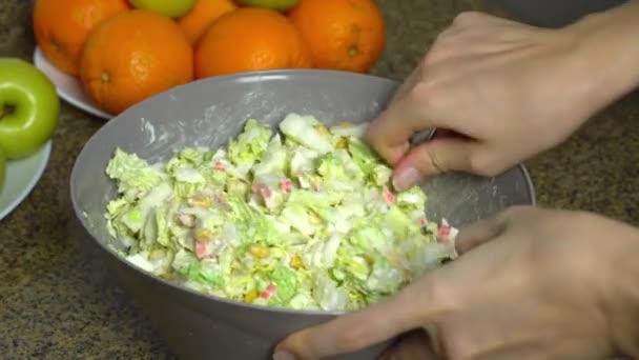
Going by depth from the camera, is pixel column 87, row 0 the nearer one relative to the salad mixture at column 276, row 218?
[1] No
[2] Yes
1
What's the camera depth reading for the orange at column 250, row 43?
[1] 0.262 meters
[2] 0.494 meters
[3] 0.934 meters
[4] 1.763 meters
3
Need depth of pixel column 607, row 231 from the camera.
[1] 0.964 meters
[2] 0.665 meters
[3] 1.398 meters
2
For the log: distance between the orange at column 250, row 43 and the salad mixture at column 276, row 218?
[1] 0.076 meters
[2] 0.150 meters
2
how far pixel column 607, row 231 from pixel column 87, row 0
[1] 0.227 meters
[2] 0.457 meters
[3] 0.113 meters
[4] 0.056 meters
2
How far does the camera sit from pixel column 139, row 225?
[1] 1.481 meters
[2] 0.842 meters
2
Estimate the camera's range to pixel column 313, row 176.
[1] 3.799 meters
[2] 1.816 meters
[3] 0.868 meters
3
